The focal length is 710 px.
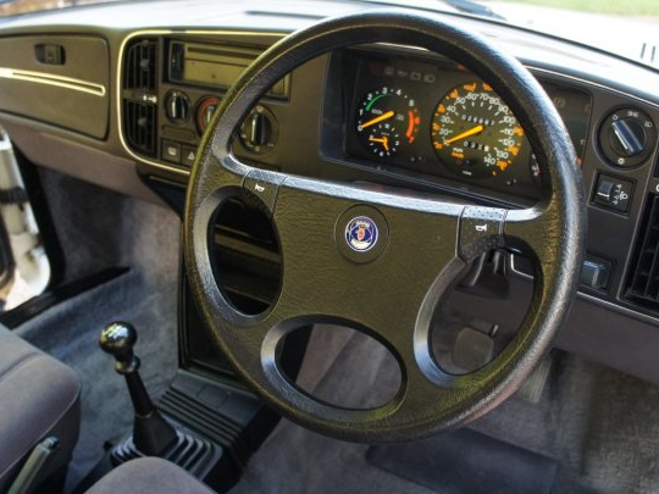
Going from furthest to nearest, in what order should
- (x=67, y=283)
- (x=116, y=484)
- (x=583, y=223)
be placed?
1. (x=67, y=283)
2. (x=116, y=484)
3. (x=583, y=223)

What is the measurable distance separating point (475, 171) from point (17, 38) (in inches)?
47.8

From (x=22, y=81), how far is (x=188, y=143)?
0.60 meters

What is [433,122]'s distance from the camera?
114 centimetres

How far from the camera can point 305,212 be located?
0.93 m

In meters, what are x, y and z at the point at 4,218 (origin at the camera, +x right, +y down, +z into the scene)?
(-0.98, -0.08, 2.10)

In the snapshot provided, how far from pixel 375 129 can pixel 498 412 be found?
826 mm

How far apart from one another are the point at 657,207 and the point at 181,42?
895 mm

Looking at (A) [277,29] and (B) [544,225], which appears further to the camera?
(A) [277,29]

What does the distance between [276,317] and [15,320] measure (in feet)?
4.01

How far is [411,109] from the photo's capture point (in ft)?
3.78

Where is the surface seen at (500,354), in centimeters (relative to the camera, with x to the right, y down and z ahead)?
(19, 12, 80)

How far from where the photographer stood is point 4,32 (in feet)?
5.69

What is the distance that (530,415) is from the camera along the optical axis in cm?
168

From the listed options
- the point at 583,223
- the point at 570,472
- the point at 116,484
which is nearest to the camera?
the point at 583,223

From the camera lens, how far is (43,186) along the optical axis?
2071 mm

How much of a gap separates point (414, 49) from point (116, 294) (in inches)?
53.1

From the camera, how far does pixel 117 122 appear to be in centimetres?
153

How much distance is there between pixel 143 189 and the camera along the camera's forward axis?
1654 millimetres

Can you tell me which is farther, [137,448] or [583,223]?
[137,448]

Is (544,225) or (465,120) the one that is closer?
(544,225)

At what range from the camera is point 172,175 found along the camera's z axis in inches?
58.7

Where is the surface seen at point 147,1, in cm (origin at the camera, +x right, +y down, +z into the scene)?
(-48, -64, 184)
